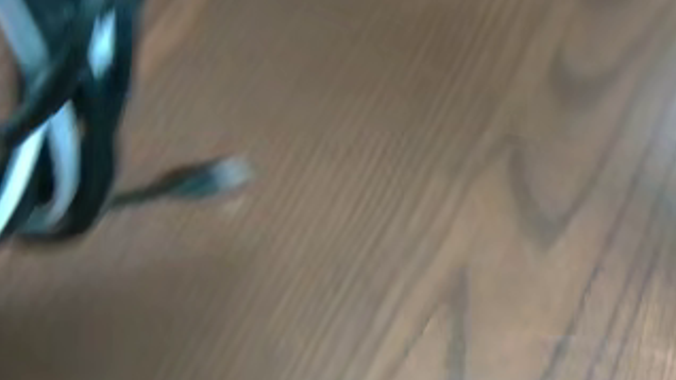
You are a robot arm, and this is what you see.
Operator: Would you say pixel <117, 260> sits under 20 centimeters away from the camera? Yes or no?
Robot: no
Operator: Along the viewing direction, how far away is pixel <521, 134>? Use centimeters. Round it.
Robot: 38 centimeters
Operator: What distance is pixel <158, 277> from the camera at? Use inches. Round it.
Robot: 13 inches
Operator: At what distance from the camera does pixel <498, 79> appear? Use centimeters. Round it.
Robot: 40 centimeters
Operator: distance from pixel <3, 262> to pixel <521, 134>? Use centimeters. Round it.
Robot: 26 centimeters
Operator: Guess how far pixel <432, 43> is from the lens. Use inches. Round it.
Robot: 16 inches
